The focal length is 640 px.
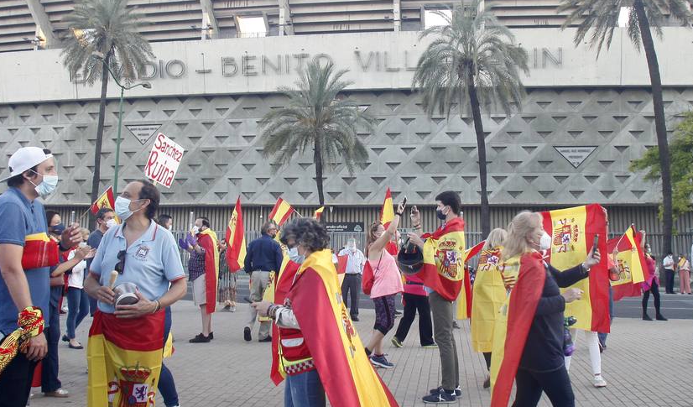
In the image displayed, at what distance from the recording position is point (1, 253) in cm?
366

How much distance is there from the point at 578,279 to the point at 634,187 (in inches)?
1296

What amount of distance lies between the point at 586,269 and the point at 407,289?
126 inches

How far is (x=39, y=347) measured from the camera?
3.45 metres

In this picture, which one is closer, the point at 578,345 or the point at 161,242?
the point at 161,242

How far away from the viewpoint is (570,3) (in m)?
26.0

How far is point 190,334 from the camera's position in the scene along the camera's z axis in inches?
502

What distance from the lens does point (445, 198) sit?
7135 mm

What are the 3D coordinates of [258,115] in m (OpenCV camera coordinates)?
(-5.12, -5.19, 37.23)

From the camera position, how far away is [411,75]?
35.6 m

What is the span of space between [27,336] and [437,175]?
1311 inches

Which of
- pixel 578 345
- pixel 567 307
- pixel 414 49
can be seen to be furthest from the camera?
pixel 414 49

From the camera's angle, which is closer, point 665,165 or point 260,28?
point 665,165

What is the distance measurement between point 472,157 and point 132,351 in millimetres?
32992

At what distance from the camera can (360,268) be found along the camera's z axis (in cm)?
1242

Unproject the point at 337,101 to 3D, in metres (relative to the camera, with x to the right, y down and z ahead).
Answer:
(-0.48, -5.69, 35.37)

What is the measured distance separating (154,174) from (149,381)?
7100 millimetres

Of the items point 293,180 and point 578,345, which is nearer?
point 578,345

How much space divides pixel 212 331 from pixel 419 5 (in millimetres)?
29683

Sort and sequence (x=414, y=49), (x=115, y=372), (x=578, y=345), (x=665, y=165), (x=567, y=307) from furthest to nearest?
(x=414, y=49)
(x=665, y=165)
(x=578, y=345)
(x=567, y=307)
(x=115, y=372)

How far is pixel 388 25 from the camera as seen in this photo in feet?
126

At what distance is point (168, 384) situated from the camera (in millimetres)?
5790

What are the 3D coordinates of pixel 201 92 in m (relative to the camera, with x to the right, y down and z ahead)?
(-8.47, -6.53, 37.27)
